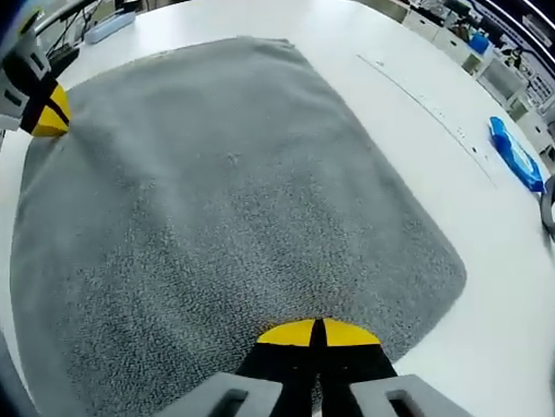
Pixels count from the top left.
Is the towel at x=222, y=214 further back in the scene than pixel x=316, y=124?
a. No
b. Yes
a. No

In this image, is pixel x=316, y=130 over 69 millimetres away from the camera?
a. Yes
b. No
a. Yes

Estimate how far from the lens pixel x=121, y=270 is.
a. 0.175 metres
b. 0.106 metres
b. 0.106 metres

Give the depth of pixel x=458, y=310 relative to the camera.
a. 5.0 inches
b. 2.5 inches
a. 5.0 inches

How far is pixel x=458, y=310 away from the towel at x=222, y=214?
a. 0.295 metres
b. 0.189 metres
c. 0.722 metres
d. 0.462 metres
b. 0.189 metres

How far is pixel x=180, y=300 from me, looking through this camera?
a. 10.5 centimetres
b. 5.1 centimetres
a. 10.5 centimetres

